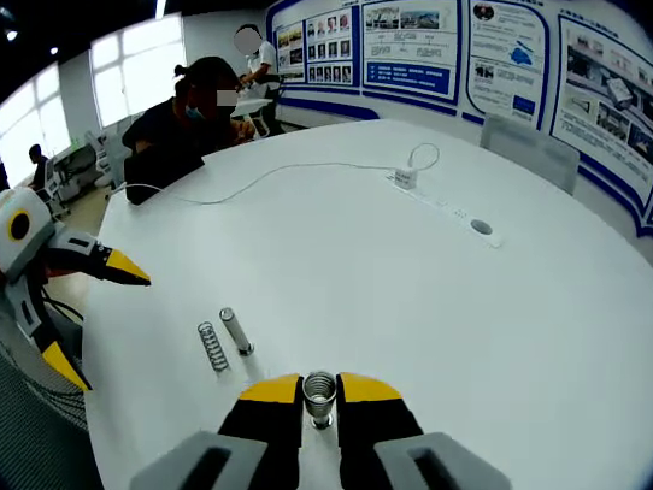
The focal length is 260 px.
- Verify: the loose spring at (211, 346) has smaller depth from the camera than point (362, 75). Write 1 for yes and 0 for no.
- 1
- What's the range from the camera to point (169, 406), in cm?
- Approximately 15.9 cm.
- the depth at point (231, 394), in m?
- Approximately 0.177 m.
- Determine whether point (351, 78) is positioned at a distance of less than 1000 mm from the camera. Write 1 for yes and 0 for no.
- 0
